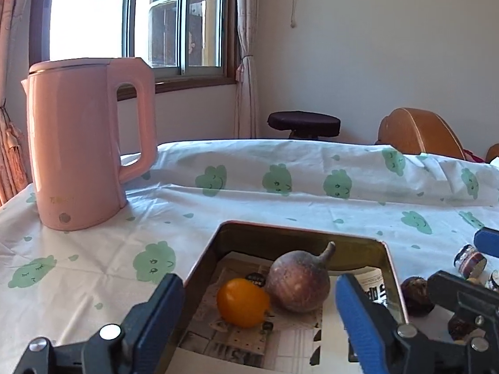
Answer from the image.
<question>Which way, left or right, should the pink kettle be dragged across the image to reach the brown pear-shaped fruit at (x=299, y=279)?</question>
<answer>right</answer>
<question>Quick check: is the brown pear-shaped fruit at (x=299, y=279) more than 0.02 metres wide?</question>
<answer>Yes</answer>
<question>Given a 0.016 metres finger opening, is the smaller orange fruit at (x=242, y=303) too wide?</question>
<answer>Yes</answer>
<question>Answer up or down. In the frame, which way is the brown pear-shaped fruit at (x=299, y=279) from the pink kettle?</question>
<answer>down</answer>
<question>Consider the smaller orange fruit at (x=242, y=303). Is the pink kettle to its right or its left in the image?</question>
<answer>left</answer>
